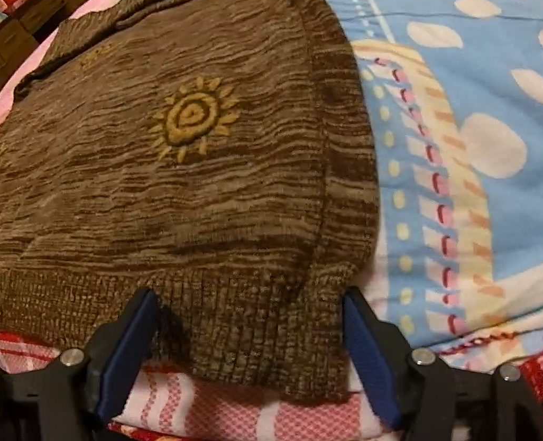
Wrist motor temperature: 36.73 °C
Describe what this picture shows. Two dark gripper fingers with blue pads are at the lower edge of a brown knit garment spread over colorful patterned fabric.
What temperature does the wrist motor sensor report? 36.73 °C
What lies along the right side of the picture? It is a light blue patterned cloth with white spots.
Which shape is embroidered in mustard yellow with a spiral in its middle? A sun
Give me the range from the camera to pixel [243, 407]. 9.7 centimetres.
